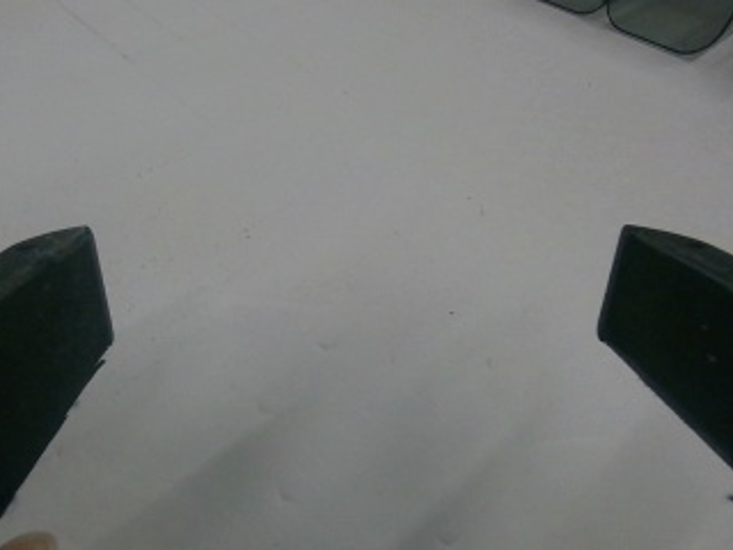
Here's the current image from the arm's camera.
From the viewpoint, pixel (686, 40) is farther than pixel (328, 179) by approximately 91 mm.
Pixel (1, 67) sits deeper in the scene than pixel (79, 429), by 96 mm.
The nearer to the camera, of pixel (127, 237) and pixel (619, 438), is pixel (619, 438).
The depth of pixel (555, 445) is 128 mm.
